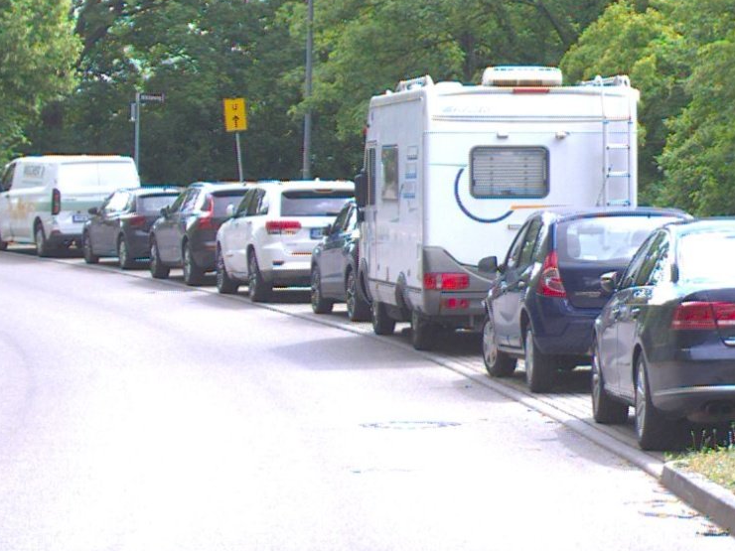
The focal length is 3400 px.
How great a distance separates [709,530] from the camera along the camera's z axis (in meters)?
16.9

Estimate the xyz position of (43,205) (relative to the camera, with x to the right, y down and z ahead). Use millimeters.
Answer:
(-6518, -1417, 68873)

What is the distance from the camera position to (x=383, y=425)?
24861 mm

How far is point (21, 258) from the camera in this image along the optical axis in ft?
212

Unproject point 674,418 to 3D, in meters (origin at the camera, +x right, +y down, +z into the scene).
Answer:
(1.94, 0.90, 21.46)

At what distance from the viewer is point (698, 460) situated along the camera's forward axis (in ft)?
65.5

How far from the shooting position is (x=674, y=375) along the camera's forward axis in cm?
2146

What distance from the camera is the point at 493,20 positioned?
60.7m

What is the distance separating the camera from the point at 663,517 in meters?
17.4

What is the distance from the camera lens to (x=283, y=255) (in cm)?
4950

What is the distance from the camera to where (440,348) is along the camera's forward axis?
35809mm

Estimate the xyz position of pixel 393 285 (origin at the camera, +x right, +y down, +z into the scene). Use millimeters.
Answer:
(307, 115, 39694)
